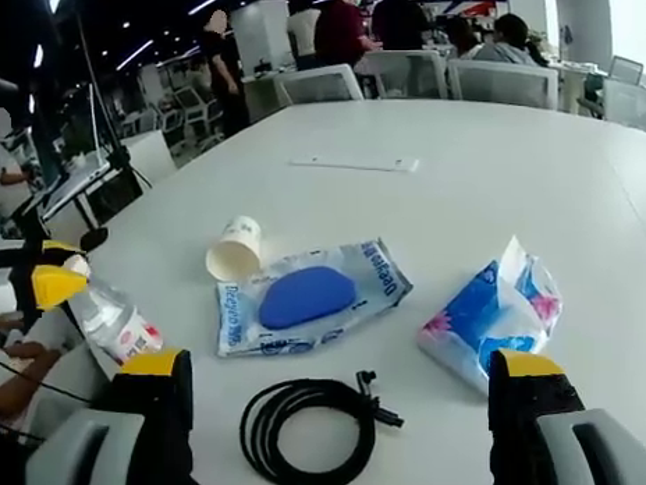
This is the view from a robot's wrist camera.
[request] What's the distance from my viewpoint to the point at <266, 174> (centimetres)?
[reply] about 69.3 cm
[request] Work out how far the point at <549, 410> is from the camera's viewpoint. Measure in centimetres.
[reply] about 6.8 cm
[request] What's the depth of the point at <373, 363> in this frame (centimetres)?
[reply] about 27.5 cm
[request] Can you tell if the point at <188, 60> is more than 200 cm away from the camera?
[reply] yes
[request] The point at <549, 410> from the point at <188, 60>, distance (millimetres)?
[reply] about 5829 mm
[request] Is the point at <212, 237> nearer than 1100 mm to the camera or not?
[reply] yes
